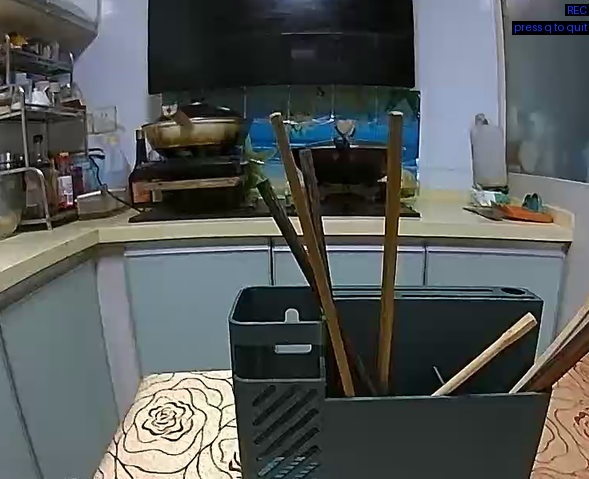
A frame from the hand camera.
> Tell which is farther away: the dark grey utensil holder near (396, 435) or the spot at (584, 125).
The spot at (584, 125)
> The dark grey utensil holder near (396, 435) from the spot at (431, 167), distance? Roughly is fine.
Roughly 1.5 metres
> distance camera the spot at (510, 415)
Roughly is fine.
Roughly 0.3 metres
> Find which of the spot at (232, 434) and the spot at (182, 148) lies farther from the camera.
The spot at (182, 148)
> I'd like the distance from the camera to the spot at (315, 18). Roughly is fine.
Roughly 1.5 metres
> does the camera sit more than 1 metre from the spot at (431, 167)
Yes
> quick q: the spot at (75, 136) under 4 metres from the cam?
Yes
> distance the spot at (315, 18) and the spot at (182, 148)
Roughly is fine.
Roughly 0.6 metres
